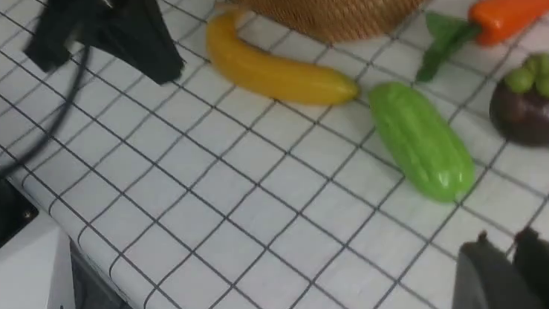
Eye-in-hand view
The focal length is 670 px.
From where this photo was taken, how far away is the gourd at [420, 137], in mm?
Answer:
513
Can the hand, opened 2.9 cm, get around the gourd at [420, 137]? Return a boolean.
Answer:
False
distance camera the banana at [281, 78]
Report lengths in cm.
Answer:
60.6
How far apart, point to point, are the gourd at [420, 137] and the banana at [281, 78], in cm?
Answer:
14.6
